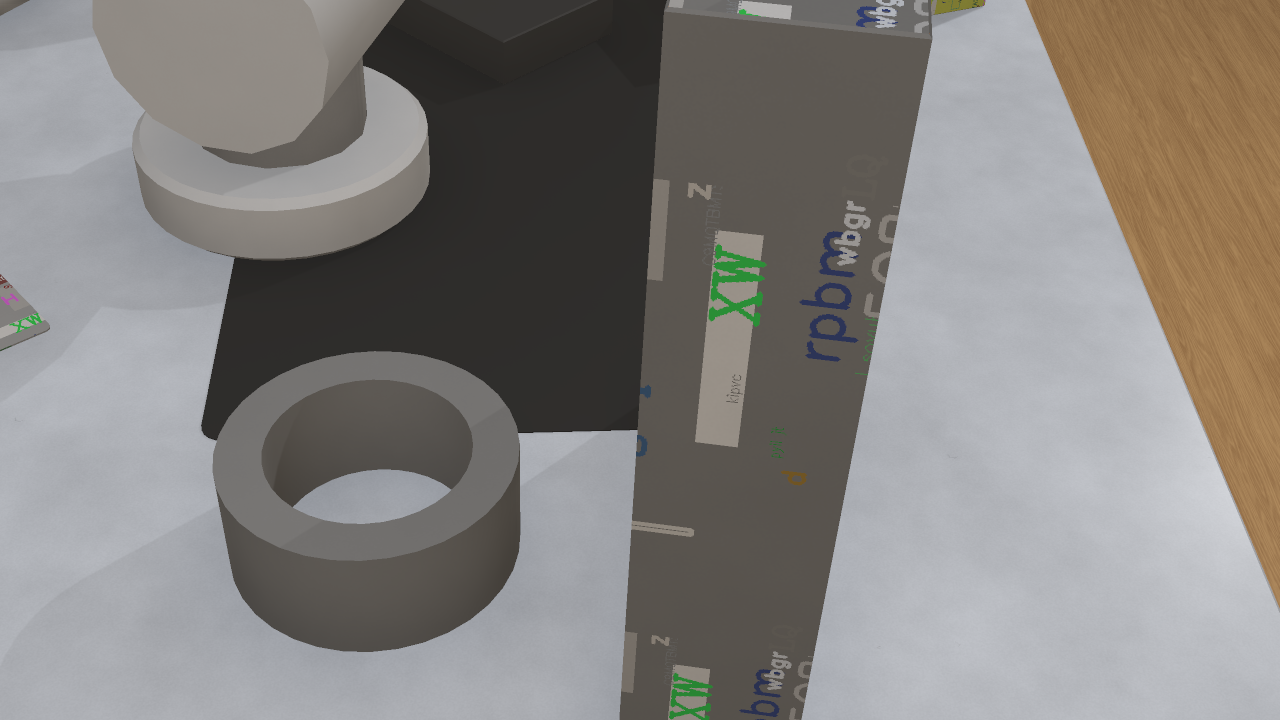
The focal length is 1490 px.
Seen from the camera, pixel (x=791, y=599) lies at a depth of 42.7 cm.
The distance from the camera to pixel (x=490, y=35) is 82.7 cm.
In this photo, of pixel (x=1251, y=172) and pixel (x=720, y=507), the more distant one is pixel (x=1251, y=172).
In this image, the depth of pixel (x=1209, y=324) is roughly 190.7 cm.
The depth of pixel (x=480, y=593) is 54.1 cm.
